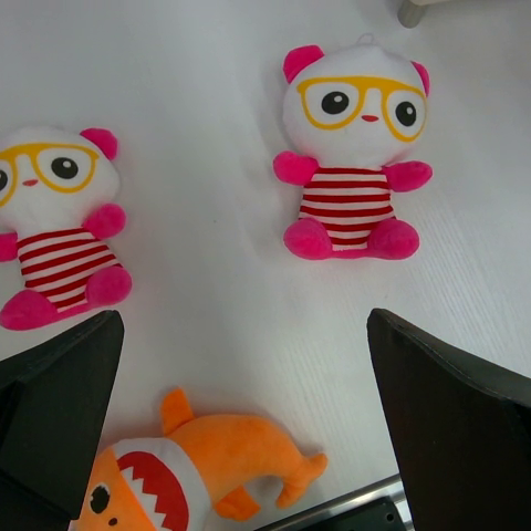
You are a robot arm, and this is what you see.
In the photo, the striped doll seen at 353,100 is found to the right of the gripper.
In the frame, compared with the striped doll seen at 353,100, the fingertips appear lower.
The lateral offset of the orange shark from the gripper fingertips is 2.6 inches to the left.
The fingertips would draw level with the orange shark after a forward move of 0.3 inches.
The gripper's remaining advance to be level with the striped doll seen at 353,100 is 10.2 inches.
